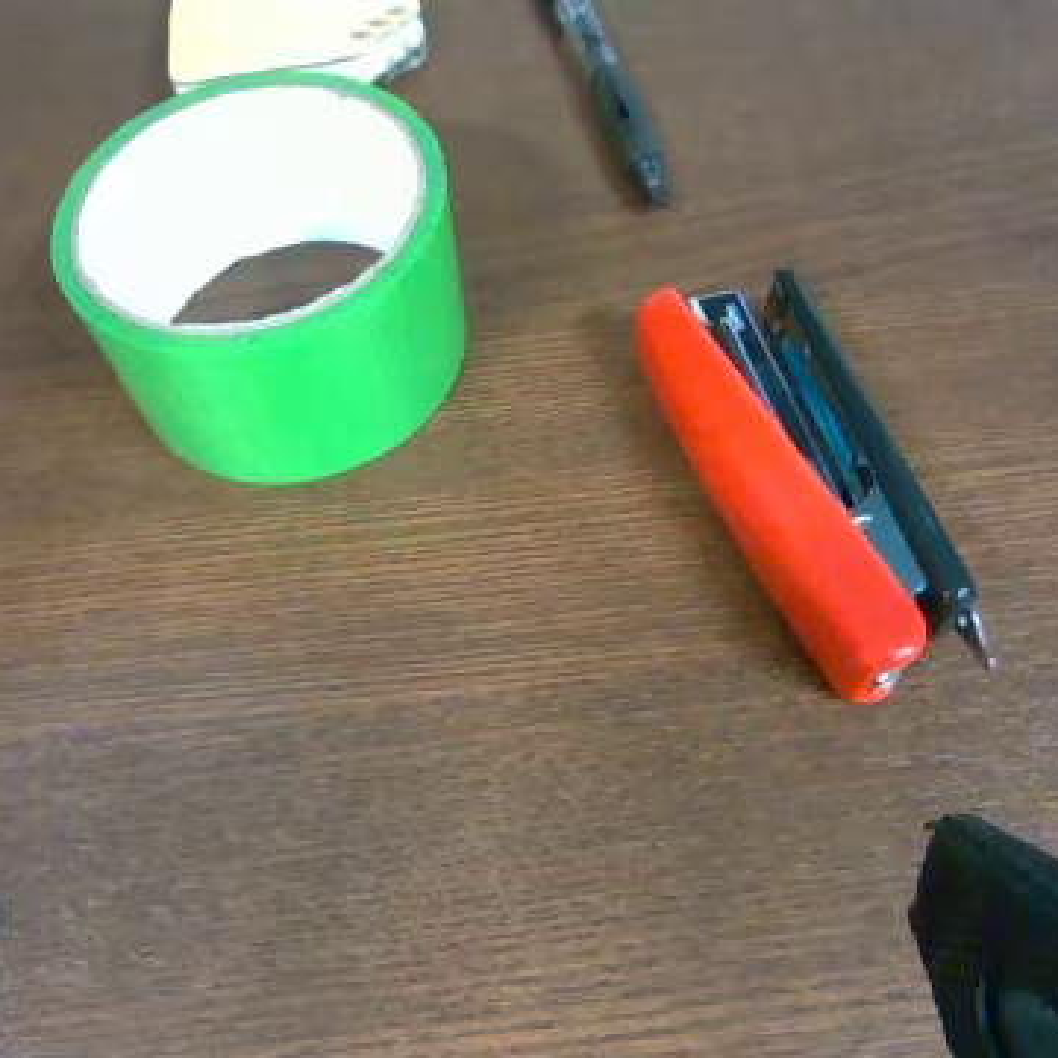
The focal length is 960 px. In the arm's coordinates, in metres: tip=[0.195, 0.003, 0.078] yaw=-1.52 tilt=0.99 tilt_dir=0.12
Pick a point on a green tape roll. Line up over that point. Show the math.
Green tape roll: pixel (277, 160)
Where the gripper would land: (512, 968)
Gap right in the picture ≈ -0.057 m
Gap up in the picture ≈ 0.188 m
Picture right, in the arm's axes = (cos(yaw), sin(yaw)) = (cos(-1.52), sin(-1.52)) = (0.051, -0.999)
Picture up, in the arm's axes = (-sin(yaw), cos(yaw)) = (0.999, 0.051)
Move = gap right × picture right + gap up × picture up = -0.057 × (0.051, -0.999) + 0.188 × (0.999, 0.051) = (0.185, 0.067) m
Goal = tip + move = (0.195, 0.003) + (0.185, 0.067) = (0.380, 0.070) m
Length of the move = √(0.185² + 0.067²) = 0.197 m
Already lined up (within 0.02 m)? 0.197 ≥ 0.02, so no
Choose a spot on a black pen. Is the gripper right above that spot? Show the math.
Black pen: pixel (630, 130)
Where the gripper would land: (512, 968)
Gap right in the picture ≈ 0.037 m
Gap up in the picture ≈ 0.220 m
Picture right, in the arm's axes = (cos(yaw), sin(yaw)) = (cos(-1.52), sin(-1.52)) = (0.051, -0.999)
Picture up, in the arm's axes = (-sin(yaw), cos(yaw)) = (0.999, 0.051)
Move = gap right × picture right + gap up × picture up = 0.037 × (0.051, -0.999) + 0.220 × (0.999, 0.051) = (0.222, -0.026) m
Goal = tip + move = (0.195, 0.003) + (0.222, -0.026) = (0.417, -0.023) m
Length of the move = √(0.222² + (-0.026)²) = 0.224 m
Lined up (within 0.02 m)? 0.224 ≥ 0.02, so no
